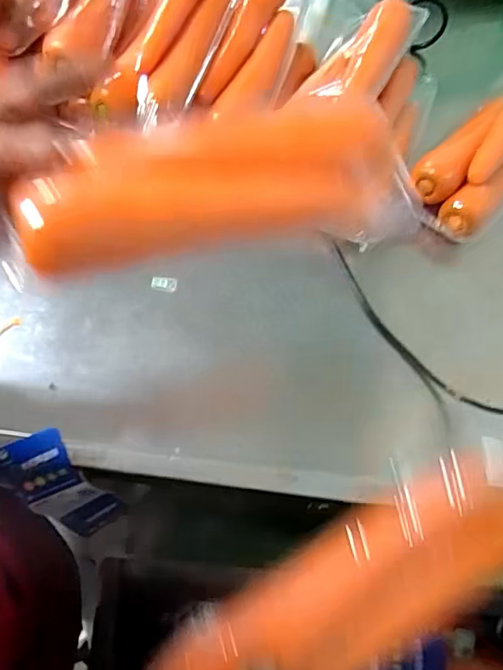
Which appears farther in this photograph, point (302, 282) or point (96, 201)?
point (302, 282)

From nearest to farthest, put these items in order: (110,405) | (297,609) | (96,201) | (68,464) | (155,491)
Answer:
(297,609) < (96,201) < (68,464) < (110,405) < (155,491)

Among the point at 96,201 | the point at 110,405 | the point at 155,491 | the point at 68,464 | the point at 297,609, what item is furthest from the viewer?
the point at 155,491

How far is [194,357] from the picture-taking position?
524mm

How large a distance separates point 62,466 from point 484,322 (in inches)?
17.08

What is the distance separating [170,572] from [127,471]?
10.0 cm

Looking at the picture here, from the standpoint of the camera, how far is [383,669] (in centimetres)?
46.3

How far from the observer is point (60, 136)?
0.277 meters

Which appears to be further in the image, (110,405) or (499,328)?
(499,328)

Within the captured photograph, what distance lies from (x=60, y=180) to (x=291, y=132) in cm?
13.1

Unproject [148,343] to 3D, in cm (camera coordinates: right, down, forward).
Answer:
(-10.5, 1.0, 52.2)

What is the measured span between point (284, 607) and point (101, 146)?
0.248 metres

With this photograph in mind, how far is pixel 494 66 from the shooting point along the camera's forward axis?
28.44 inches

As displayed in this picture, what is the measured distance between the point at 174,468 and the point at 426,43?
57.2 cm

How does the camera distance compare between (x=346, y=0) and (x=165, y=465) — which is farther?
(x=346, y=0)

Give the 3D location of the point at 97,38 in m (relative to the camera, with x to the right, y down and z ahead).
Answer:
(-0.144, -0.267, 0.510)

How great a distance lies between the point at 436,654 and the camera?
467 mm

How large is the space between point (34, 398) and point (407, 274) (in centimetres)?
39.2

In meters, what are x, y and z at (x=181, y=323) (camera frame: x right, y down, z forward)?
(-0.073, -0.009, 0.534)

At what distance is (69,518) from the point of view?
1.557 ft

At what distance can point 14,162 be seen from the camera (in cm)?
26.5

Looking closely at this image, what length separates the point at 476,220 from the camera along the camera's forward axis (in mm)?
559

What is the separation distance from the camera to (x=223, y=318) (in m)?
0.536
